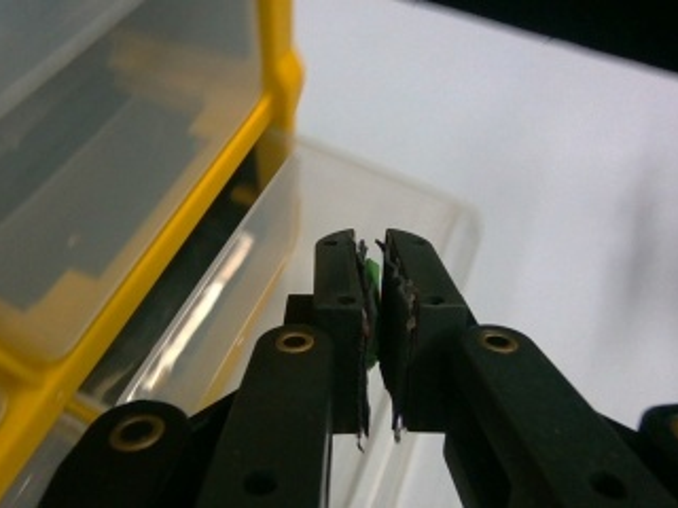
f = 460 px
[request] Distance of the surface at x=386, y=318 from the lens? Answer in mm. Number only.
[reply] 91
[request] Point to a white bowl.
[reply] not visible
[request] What's the depth of the drawer at x=323, y=200 in this frame? Answer in mm. Number only.
[reply] 215
